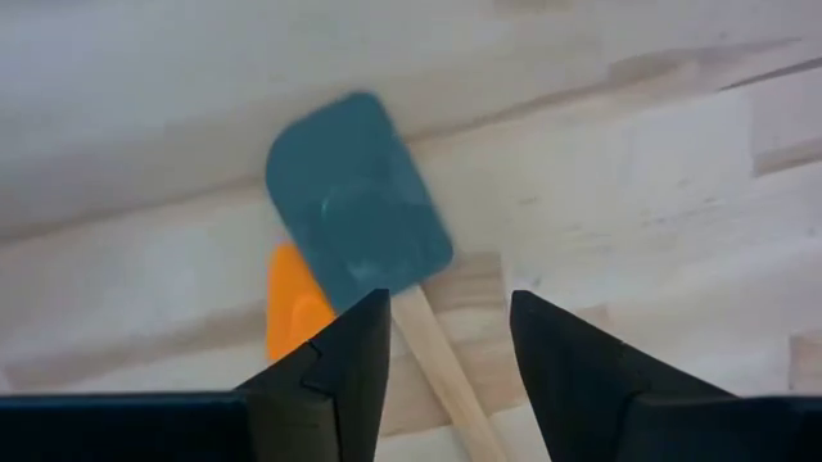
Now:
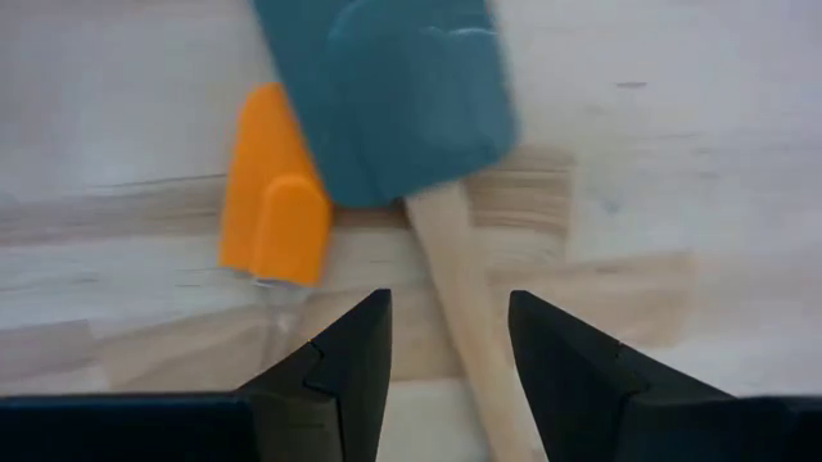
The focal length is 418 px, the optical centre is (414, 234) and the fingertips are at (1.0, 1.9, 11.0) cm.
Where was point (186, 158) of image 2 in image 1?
[238, 294]
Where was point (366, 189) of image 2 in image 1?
[356, 298]
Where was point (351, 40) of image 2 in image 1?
[335, 209]
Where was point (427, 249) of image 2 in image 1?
[404, 332]
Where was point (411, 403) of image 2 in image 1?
[406, 448]
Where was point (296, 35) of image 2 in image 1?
[300, 212]
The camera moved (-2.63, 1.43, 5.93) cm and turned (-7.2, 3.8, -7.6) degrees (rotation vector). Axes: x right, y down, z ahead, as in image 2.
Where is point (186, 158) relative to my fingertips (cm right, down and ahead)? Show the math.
In image 1: (238, 294)
Lens distortion: small
Corrected for the turn = (238, 294) rotated by (7.2, -3.8, 7.6) degrees = (203, 216)
Disparity in y = 216 − 158 = 58 px
Pixels from centre = 216 − 234 = -18 px
Depth = (focal length × move down − pixels from centre × move ahead) / disparity = (418 × 1.43 − (-18) × 5.93) / 58 = (597.74 − (-106.74)) / 58 = 704.48 / 58 = 12.1 cm
Right of the camera = (x − centre x) × depth / focal length = (186 − 414) × 12.1 / 418 = -6.6 cm
Down from the camera = (y − centre y) × depth / focal length = (158 − 234) × 12.1 / 418 = -2.2 cm
Offset = (right, down, depth) − fingertips = (-6.6, -2.2, 12.1) − (1.0, 1.9, 11.0) = (-7.6, -4.1, 1.1) cm
Between the fingers? no
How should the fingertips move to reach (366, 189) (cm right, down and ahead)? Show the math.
In image 1: (356, 298)
Lens distortion: small
Corrected for the turn = (356, 298) rotated by (7.2, -3.8, 7.6) degrees = (324, 236)
Disparity in y = 236 − 189 = 47 px
Pixels from centre = 236 − 234 = 2 px
Depth = (focal length × move down − pixels from centre × move ahead) / disparity = (418 × 1.43 − 2 × 5.93) / 47 = (597.74 − 11.86) / 47 = 585.88 / 47 = 12.5 cm
Right of the camera = (x − centre x) × depth / focal length = (366 − 414) × 12.5 / 418 = -1.4 cm
Down from the camera = (y − centre y) × depth / focal length = (189 − 234) × 12.5 / 418 = -1.3 cm
Offset = (right, down, depth) − fingertips = (-1.4, -1.3, 12.5) − (1.0, 1.9, 11.0) = (-2.4, -3.2, 1.5) cm
Between the fingers? no
